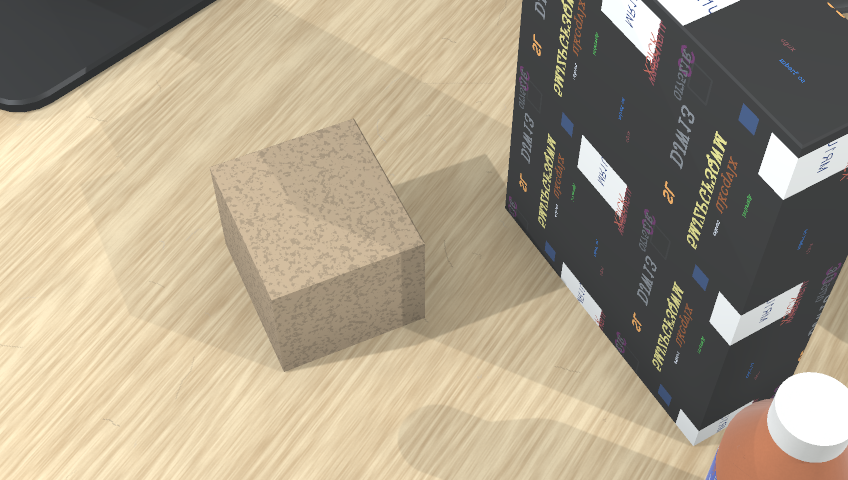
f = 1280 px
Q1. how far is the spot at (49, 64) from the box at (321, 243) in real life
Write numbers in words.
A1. Two hundred forty millimetres.

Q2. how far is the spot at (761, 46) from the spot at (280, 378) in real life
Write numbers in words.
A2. Two hundred eighty-four millimetres.

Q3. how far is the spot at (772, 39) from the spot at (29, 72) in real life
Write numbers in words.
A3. Four hundred thirty-nine millimetres.

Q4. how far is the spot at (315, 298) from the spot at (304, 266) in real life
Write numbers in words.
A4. Sixteen millimetres.

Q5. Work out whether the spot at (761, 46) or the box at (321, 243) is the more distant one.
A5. The box at (321, 243).

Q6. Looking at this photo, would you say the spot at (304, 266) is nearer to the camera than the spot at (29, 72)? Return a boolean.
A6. True

